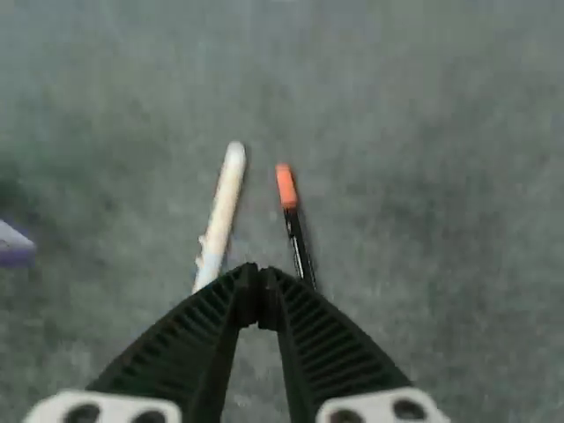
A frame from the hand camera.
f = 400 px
<question>The white pen at <220, 212> from the orange-capped pen at <291, 212>, distance in centimeters? Digits only.</question>
<answer>4.5</answer>
<question>Estimate depth: the surface at <73, 33>. Give it in centimeters. Digits only.</question>
<answer>28.3</answer>
<question>How far does the surface at <246, 35> sit from the surface at <142, 92> in centimeters? Digits only.</question>
<answer>8.4</answer>
<question>How far is the surface at <367, 205> from the surface at <232, 150> in centimeters? Digits only.</question>
<answer>9.6</answer>
